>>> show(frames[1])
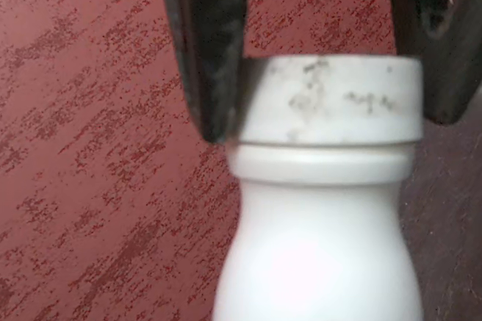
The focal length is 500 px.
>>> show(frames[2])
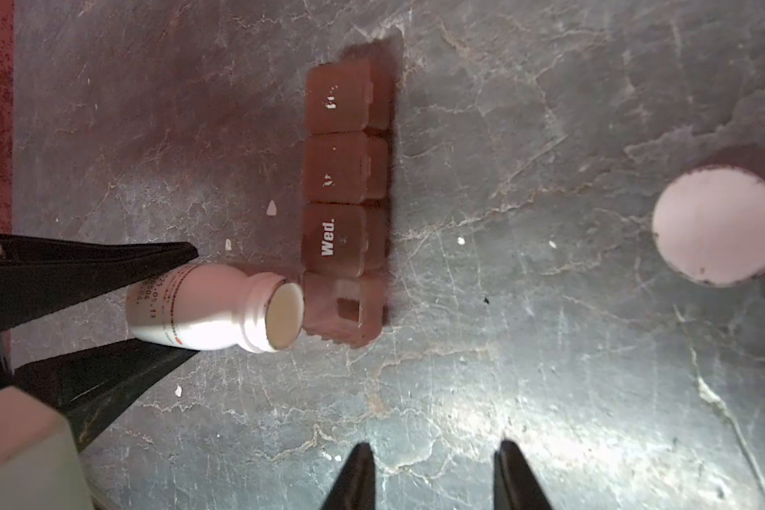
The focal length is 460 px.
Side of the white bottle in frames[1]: right.
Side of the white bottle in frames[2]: left.
